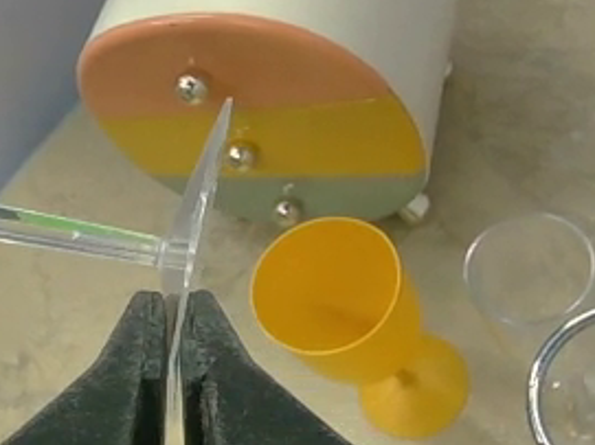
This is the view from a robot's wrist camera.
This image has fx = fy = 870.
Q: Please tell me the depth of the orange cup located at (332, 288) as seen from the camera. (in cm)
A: 52.3
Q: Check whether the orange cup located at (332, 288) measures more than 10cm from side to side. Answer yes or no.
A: No
